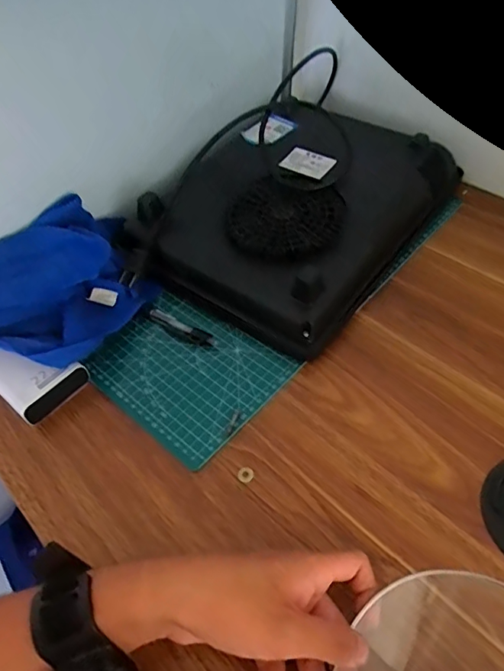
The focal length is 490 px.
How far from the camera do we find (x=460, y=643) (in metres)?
0.315

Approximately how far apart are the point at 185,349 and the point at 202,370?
0.106 ft

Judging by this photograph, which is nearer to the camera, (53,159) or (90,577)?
(90,577)

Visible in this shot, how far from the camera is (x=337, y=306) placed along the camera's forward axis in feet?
1.553

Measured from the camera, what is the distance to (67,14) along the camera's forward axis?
0.323m

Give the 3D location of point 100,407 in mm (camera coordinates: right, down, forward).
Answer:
(-140, 67, 458)

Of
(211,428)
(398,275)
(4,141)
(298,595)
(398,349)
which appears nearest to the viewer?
(298,595)

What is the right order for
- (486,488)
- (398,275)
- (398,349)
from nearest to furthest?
(486,488) < (398,349) < (398,275)

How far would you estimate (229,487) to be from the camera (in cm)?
39.0

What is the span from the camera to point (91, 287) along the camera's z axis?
0.494m

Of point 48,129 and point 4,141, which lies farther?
point 48,129

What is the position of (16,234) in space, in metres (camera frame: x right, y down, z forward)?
(-0.236, -0.101, 0.495)

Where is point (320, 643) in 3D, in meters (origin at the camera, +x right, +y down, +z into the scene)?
(0.038, 0.170, 0.273)

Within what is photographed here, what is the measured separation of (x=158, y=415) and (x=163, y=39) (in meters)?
0.358

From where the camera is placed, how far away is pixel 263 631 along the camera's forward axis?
267 millimetres

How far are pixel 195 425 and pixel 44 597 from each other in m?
0.175

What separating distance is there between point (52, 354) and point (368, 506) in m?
0.297

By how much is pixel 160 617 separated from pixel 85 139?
39.1 cm

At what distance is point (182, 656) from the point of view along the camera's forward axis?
0.319m

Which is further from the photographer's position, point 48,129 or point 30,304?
point 30,304

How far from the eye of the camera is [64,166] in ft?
1.477

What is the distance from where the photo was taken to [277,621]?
10.61 inches

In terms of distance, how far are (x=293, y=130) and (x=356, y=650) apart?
0.556 metres
